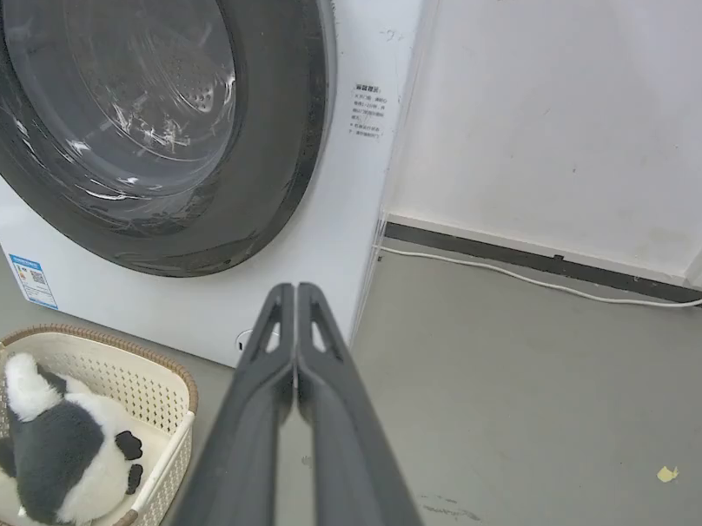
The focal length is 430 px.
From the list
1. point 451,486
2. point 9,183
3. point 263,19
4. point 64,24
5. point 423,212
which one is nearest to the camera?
point 263,19

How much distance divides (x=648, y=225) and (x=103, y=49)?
1022mm

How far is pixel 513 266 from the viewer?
3.422ft

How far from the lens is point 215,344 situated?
0.637m

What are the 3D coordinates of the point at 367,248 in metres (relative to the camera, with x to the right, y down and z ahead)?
(0.016, -0.016, 0.479)

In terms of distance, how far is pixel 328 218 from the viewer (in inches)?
18.36

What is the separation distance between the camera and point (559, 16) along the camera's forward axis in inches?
30.33

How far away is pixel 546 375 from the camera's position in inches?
31.65

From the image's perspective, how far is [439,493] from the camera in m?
0.599

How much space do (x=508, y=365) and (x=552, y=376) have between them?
7.5 cm

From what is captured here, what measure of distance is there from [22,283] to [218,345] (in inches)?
15.18

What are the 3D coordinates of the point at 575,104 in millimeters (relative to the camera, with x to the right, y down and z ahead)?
(406, -290, 844)

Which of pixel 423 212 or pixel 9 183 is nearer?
pixel 9 183

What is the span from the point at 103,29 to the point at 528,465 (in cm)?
79.7

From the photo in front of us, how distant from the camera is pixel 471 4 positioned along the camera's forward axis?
0.783 metres

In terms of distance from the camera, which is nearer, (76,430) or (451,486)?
(76,430)

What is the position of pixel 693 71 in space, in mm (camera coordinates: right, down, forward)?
(569, -320, 782)

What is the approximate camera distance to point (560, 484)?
0.638 metres

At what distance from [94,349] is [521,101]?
85.1 centimetres

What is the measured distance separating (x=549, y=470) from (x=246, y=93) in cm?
65.6

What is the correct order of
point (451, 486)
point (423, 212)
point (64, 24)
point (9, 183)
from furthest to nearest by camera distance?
point (423, 212), point (451, 486), point (9, 183), point (64, 24)

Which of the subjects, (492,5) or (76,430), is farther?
(492,5)

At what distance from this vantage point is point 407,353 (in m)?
0.799
